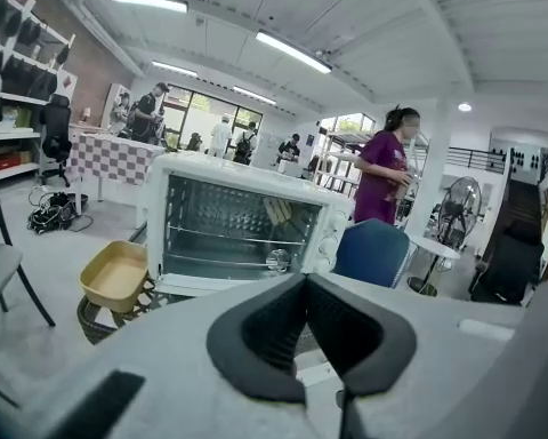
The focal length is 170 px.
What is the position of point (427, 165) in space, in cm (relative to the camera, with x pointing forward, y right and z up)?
(175.5, 215.5, 69.5)

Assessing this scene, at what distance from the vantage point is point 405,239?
2.078 ft

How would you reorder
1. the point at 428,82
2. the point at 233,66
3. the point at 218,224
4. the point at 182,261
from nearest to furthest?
the point at 182,261
the point at 218,224
the point at 428,82
the point at 233,66

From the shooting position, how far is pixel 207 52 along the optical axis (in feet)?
8.681

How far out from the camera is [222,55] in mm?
2723

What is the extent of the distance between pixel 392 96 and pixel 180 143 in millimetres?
5464

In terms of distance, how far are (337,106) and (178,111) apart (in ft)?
14.692

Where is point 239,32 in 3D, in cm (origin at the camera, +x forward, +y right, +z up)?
(187.6, -75.3, 302.3)

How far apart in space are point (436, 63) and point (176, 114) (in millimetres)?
5989

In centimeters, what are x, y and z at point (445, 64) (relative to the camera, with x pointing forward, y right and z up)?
(96.3, 219.4, 195.6)

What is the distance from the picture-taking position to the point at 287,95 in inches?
148.44

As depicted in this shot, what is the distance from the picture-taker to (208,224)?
0.578 m

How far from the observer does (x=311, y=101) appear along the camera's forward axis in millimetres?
3989

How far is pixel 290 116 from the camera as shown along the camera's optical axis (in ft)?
14.888

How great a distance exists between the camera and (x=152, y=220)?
0.300m

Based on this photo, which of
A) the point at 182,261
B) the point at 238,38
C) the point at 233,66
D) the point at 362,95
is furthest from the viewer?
the point at 233,66

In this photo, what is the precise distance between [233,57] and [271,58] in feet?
3.039

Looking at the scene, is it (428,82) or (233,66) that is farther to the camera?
(233,66)

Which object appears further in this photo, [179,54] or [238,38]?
[179,54]

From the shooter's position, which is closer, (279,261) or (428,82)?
(279,261)

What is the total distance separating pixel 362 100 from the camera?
2854 mm

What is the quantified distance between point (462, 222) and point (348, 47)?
284.4 centimetres

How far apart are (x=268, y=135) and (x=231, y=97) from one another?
154.7cm
